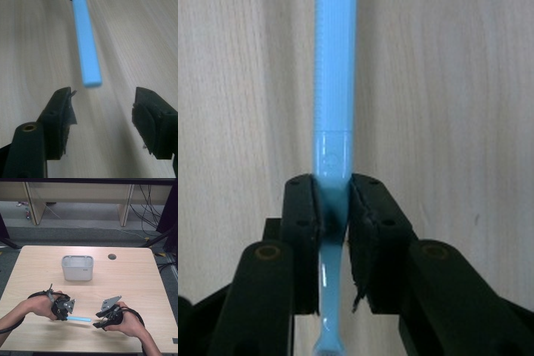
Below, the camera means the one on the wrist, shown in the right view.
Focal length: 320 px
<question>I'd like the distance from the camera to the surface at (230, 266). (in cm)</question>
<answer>About 13.4 centimetres.</answer>
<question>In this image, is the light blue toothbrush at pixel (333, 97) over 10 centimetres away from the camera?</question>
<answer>No.</answer>
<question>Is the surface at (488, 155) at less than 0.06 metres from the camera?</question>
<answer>No.</answer>
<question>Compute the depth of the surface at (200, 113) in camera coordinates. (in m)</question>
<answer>About 0.130 metres.</answer>
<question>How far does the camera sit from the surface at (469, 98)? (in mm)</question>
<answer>About 145 millimetres.</answer>
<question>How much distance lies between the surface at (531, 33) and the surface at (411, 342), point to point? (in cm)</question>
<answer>About 13.7 centimetres.</answer>
